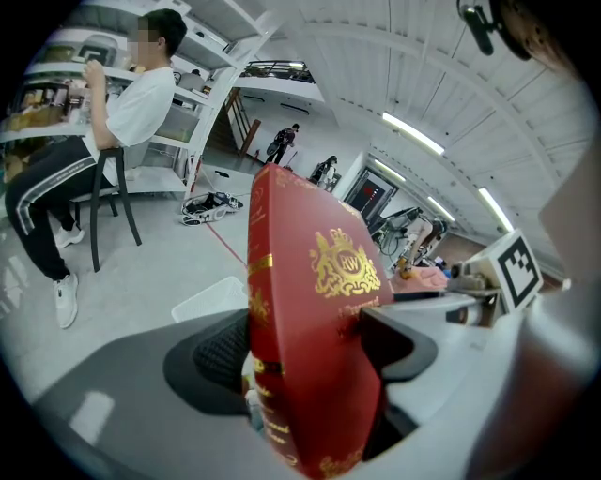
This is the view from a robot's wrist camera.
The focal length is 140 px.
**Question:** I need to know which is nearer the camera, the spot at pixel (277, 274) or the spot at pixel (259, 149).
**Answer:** The spot at pixel (277, 274), I think.

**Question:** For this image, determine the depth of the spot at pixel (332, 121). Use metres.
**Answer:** The spot at pixel (332, 121) sits about 3.67 m away.

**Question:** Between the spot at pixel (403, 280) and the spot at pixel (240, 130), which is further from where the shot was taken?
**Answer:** My answer is the spot at pixel (240, 130).

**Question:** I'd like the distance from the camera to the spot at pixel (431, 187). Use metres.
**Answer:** It's about 3.73 m away.

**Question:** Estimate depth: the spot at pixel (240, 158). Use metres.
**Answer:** I'd estimate 3.84 m.

